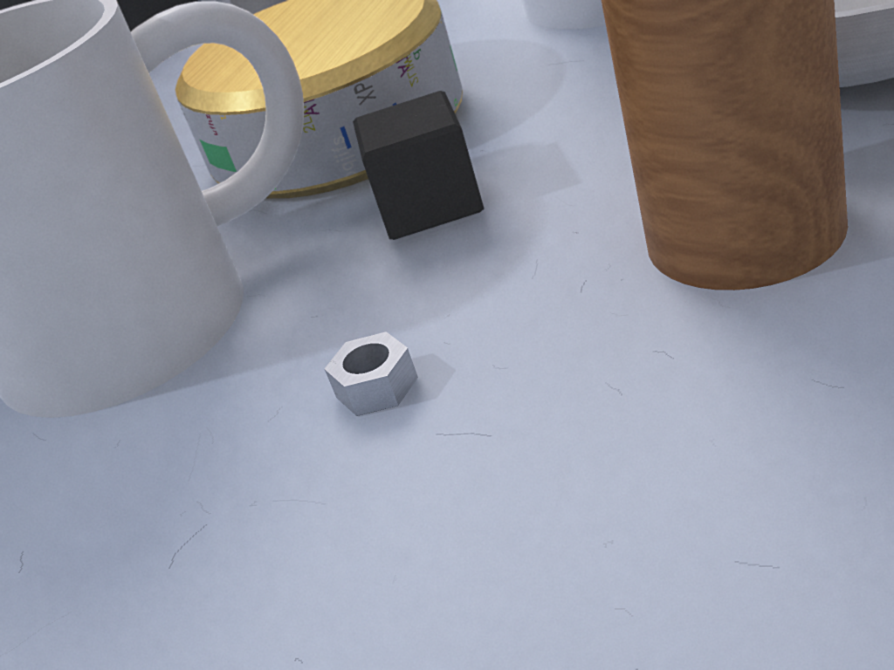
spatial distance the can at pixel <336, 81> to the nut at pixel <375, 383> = 110 millimetres.
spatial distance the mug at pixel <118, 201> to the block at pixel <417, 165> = 75 millimetres.
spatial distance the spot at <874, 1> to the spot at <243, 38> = 183 millimetres.
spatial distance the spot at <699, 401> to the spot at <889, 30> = 105 millimetres.
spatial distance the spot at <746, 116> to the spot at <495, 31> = 198 millimetres.
